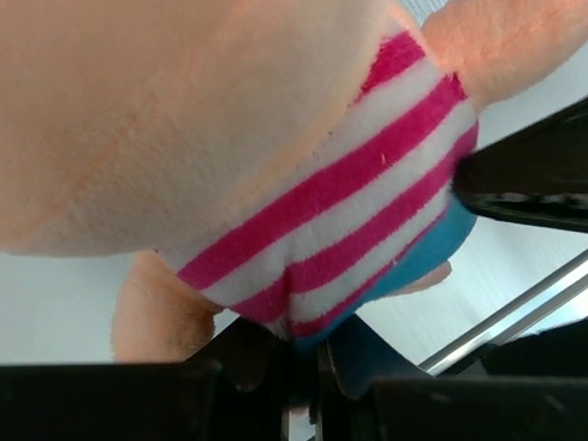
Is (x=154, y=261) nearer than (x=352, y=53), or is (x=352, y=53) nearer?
(x=352, y=53)

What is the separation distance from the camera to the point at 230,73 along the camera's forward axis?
64 millimetres

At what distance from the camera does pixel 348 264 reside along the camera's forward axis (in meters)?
0.084

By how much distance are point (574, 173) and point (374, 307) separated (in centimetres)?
24.9

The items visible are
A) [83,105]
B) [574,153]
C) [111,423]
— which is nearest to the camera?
[111,423]

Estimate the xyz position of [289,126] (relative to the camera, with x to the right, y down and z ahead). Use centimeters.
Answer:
(-0.1, -1.4, 7.2)

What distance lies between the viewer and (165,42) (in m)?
0.059

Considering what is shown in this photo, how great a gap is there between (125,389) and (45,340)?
0.317 meters

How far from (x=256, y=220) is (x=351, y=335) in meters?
0.031

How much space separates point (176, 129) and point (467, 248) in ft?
0.932

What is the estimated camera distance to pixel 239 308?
0.088 meters

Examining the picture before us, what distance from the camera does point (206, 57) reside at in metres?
0.061

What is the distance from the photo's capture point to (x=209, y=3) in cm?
5.8

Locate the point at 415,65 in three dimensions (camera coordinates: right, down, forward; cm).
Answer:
(2.1, -2.7, 8.2)

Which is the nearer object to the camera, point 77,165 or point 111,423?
point 111,423

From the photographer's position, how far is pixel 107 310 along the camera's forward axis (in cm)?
30.3

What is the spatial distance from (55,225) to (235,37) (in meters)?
0.036

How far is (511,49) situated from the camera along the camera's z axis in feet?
0.275

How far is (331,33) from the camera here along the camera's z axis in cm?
6.8

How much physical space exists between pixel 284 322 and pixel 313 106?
41 millimetres

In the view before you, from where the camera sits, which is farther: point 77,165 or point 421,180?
point 421,180

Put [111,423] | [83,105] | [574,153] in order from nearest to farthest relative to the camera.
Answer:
1. [111,423]
2. [83,105]
3. [574,153]

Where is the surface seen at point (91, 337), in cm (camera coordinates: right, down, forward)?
(-13.2, 7.6, 30.6)
